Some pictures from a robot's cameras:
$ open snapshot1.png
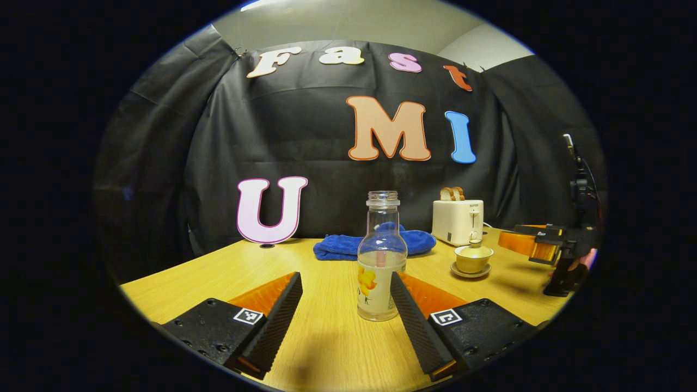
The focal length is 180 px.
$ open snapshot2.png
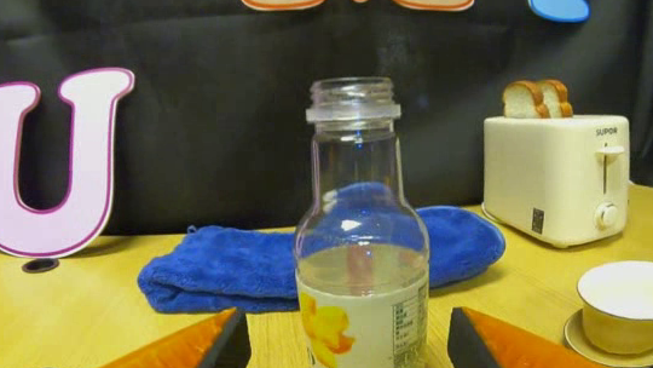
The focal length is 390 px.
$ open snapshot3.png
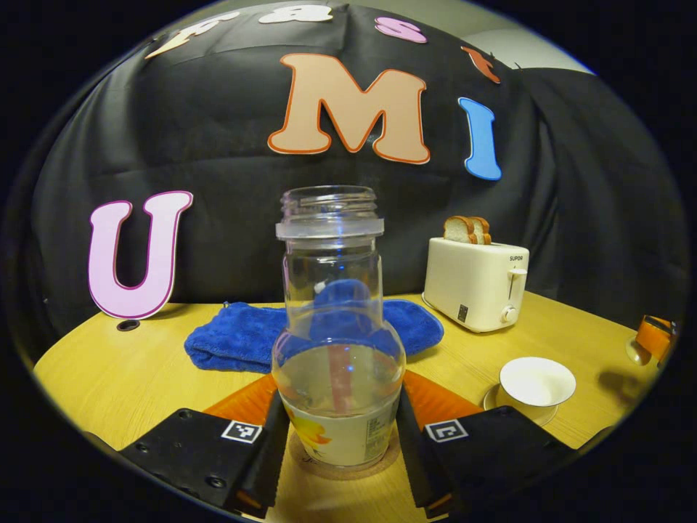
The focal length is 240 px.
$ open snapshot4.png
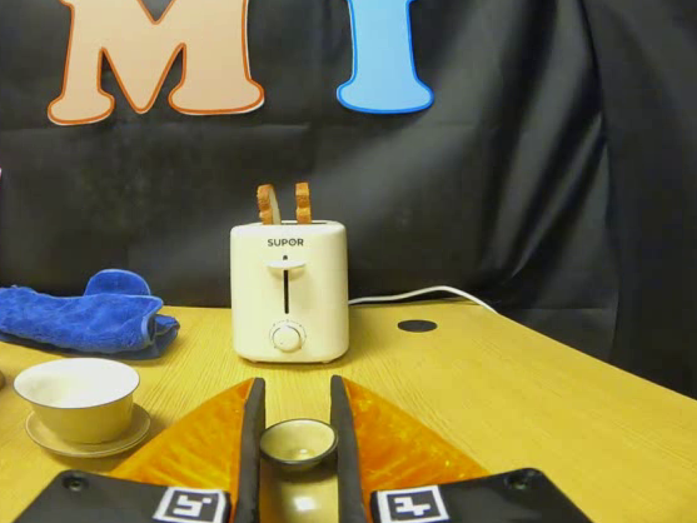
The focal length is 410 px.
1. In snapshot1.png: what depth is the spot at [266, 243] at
Maybe 55.9 cm.
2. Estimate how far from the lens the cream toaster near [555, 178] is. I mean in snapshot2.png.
About 35.5 cm.
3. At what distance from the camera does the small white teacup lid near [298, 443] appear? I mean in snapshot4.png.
11.6 cm, roughly.
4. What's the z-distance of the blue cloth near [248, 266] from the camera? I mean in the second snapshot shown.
The depth is 33.5 cm.
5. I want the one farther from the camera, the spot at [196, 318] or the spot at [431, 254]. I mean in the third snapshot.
The spot at [431, 254] sits farther back.
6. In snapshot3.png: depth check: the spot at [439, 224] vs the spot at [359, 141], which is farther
I think the spot at [439, 224].
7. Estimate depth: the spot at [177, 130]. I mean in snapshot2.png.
I'd estimate 49.0 cm.
